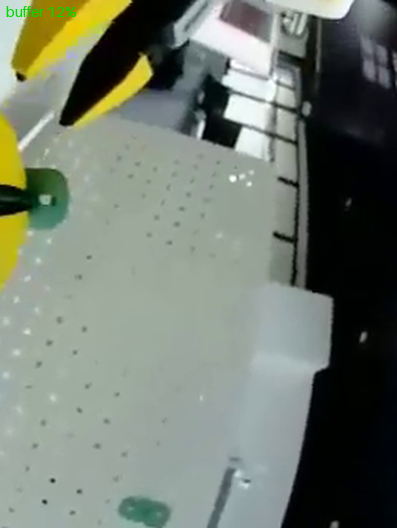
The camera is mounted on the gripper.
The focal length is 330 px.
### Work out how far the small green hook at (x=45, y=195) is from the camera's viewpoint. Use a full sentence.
Relative to the camera, the small green hook at (x=45, y=195) sits at a depth of 4.7 in.

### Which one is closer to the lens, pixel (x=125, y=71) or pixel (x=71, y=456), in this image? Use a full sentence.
Of the two, pixel (x=125, y=71) and pixel (x=71, y=456), the one nearest the camera is pixel (x=125, y=71).

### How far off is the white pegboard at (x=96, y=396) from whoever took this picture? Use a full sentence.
The white pegboard at (x=96, y=396) lies at roughly 10.8 in from the camera.

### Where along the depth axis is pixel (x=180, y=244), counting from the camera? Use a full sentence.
From where the picture was taken, pixel (x=180, y=244) is about 14.5 in away.

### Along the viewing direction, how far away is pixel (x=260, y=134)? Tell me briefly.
The camera depth at pixel (x=260, y=134) is 191.9 in.

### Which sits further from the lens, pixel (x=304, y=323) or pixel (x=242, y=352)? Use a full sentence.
Out of pixel (x=242, y=352) and pixel (x=304, y=323), the one further from the camera is pixel (x=304, y=323).

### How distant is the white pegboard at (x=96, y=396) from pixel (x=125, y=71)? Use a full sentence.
The distance of pixel (x=125, y=71) from the white pegboard at (x=96, y=396) is about 10.4 in.

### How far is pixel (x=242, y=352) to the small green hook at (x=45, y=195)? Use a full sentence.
The straight-line distance between pixel (x=242, y=352) and the small green hook at (x=45, y=195) is 10.1 in.

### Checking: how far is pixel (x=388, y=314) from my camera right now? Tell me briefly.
From the lens, pixel (x=388, y=314) is about 94.6 in away.

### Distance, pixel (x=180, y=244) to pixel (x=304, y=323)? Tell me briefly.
Going straight from pixel (x=180, y=244) to pixel (x=304, y=323) covers 110.2 in.

